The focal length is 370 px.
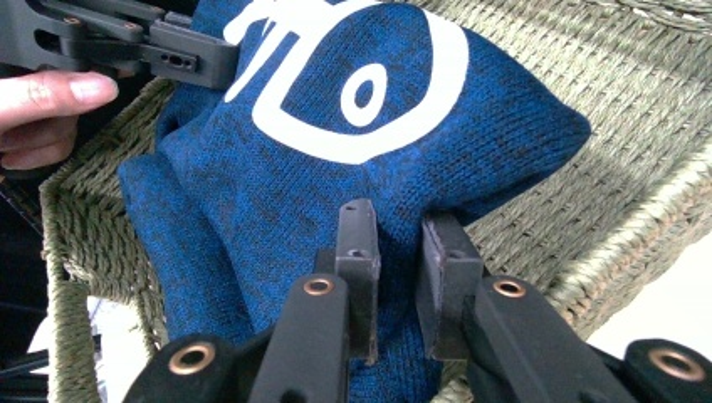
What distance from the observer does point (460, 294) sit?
0.237 feet

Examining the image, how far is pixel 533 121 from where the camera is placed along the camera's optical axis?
0.084 metres

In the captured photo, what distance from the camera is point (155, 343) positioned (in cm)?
22.0

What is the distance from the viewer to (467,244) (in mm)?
77

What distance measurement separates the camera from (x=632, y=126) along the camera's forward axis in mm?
217

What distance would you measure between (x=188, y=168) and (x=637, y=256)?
0.171 metres

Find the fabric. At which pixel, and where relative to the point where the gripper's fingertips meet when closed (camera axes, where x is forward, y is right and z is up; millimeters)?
(277, 183), offset (19, -37, 13)

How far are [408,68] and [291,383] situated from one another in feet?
0.291

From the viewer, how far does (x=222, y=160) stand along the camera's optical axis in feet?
0.517

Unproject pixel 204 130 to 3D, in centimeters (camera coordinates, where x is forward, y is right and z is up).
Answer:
(17.2, -7.1, 3.4)

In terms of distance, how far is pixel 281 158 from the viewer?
133mm

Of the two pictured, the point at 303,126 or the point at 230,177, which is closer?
the point at 303,126

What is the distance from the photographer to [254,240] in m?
0.134

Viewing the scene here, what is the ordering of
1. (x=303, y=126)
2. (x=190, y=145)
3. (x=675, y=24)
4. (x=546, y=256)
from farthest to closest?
(x=675, y=24), (x=546, y=256), (x=190, y=145), (x=303, y=126)

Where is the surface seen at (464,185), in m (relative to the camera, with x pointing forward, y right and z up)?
(0.087, 0.026, 0.004)

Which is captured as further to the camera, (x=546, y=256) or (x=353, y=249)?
(x=546, y=256)

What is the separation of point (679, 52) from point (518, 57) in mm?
94

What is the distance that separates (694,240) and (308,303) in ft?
0.675
